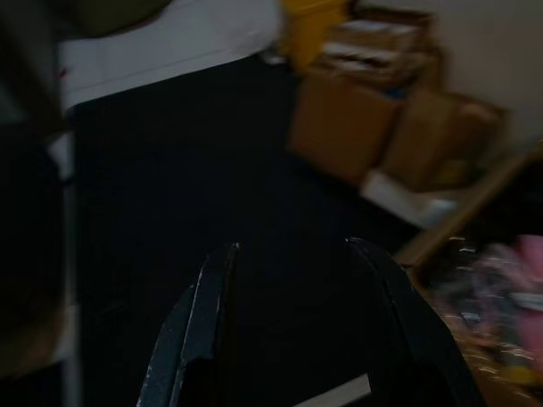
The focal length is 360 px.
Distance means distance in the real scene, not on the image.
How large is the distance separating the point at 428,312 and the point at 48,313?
1014 mm

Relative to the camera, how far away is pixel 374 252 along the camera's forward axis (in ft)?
0.320

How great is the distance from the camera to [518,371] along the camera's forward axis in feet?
1.341

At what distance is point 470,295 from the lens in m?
0.485

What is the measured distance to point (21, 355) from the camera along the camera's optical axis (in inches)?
32.38

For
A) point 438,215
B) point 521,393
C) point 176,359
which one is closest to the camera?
point 176,359

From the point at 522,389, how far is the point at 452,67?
72.5 cm

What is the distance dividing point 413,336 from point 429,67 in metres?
0.890

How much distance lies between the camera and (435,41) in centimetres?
86.3

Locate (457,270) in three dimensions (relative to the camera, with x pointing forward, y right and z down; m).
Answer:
(0.524, 0.269, 0.097)

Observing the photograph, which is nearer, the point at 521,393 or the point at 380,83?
the point at 521,393

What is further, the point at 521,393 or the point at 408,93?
the point at 408,93

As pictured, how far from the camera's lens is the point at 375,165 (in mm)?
890

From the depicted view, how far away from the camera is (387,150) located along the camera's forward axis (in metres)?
0.864

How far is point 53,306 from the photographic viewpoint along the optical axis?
0.887 meters

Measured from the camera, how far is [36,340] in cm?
84.1

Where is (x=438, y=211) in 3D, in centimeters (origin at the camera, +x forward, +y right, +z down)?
(80.7, 37.1, 1.8)

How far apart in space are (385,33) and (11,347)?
110.2 centimetres

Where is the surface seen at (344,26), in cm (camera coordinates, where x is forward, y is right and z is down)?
(85.4, 17.4, -42.1)

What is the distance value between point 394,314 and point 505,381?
0.449 m

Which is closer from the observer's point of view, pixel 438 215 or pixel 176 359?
pixel 176 359

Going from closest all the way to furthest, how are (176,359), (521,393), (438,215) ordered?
(176,359) < (521,393) < (438,215)

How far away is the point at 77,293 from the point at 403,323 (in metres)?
0.996
